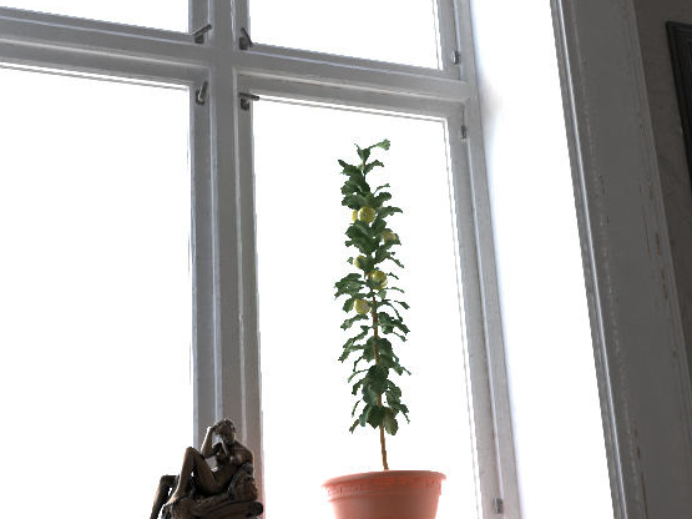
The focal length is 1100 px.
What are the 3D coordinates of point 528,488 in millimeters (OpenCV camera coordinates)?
(411, 516, 2476)

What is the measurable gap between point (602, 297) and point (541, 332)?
21cm

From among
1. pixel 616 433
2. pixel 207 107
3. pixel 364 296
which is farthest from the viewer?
pixel 207 107

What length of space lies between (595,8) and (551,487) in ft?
3.58

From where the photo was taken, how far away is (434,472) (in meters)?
2.22

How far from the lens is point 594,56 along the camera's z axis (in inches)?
98.1

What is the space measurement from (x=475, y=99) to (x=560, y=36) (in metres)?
0.37

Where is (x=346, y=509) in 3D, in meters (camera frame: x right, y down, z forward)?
(0.00, 0.50, 2.20)

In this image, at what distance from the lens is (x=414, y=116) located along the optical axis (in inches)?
110

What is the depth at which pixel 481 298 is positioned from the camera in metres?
2.67

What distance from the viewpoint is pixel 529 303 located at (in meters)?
2.53

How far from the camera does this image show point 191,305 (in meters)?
2.42

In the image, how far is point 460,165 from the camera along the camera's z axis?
2786 millimetres

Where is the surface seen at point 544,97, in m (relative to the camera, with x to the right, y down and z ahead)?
(0.45, -0.37, 2.53)

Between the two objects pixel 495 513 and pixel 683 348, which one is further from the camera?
pixel 495 513

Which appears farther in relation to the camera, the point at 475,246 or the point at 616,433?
the point at 475,246

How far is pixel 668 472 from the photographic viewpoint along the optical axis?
221cm

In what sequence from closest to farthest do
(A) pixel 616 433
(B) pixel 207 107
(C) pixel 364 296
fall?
1. (A) pixel 616 433
2. (C) pixel 364 296
3. (B) pixel 207 107

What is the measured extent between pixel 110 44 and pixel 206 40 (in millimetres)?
238

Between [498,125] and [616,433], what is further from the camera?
[498,125]

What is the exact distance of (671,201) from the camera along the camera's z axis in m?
2.48

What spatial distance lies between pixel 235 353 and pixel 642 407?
0.86 m

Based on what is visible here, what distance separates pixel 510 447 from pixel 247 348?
0.66 m
